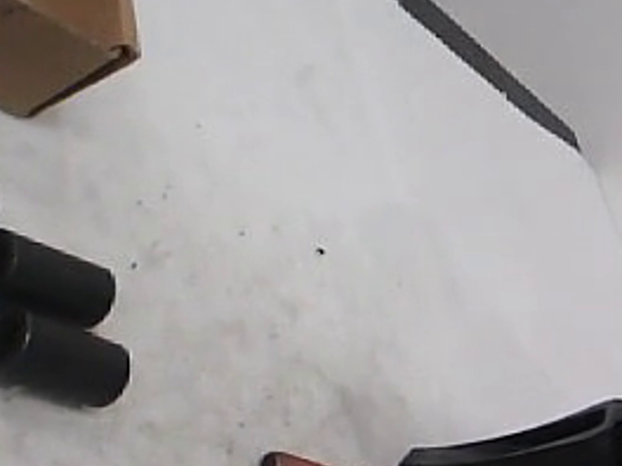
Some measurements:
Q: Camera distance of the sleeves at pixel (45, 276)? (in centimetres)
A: roughly 29.8 centimetres
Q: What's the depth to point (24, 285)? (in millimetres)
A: roughly 294 millimetres
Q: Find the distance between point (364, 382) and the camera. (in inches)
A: roughly 17.2 inches
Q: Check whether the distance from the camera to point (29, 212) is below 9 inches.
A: no
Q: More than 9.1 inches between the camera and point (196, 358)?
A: yes
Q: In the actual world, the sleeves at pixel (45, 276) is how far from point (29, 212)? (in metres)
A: roughly 0.036 metres
